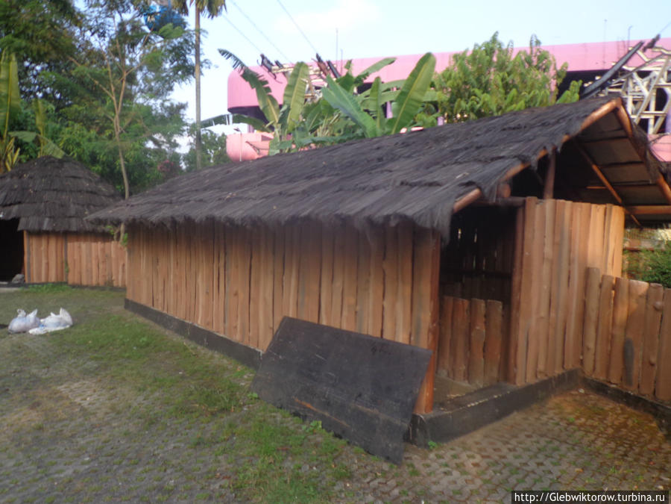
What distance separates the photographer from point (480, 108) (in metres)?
14.6

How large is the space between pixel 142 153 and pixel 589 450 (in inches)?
687

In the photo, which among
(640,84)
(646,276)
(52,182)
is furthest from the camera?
(640,84)

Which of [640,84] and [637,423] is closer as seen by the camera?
[637,423]

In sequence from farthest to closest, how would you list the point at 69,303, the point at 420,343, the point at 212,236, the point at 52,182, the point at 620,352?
the point at 52,182, the point at 69,303, the point at 212,236, the point at 620,352, the point at 420,343

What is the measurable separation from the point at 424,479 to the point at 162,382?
3.65m

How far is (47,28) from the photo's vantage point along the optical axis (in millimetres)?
18969

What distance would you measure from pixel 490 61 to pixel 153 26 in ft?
40.9

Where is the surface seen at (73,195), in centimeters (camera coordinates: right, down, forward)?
(-852, -184, 1614)

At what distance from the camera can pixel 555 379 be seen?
561 cm

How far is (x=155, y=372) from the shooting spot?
21.6ft

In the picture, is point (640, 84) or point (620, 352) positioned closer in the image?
point (620, 352)

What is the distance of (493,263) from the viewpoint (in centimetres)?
722

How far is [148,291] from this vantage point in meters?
10.4

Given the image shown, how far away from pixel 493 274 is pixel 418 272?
2.90m

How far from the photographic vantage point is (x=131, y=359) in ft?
23.7

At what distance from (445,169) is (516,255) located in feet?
4.17

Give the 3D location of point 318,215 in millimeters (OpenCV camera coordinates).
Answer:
(-158, -343, 4668)

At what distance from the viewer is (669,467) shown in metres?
4.06

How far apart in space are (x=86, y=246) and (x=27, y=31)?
10.0m

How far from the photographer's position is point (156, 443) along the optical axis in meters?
4.49

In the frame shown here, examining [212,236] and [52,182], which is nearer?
[212,236]

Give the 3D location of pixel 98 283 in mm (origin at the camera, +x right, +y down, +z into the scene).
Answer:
(-7335, 967, 15336)
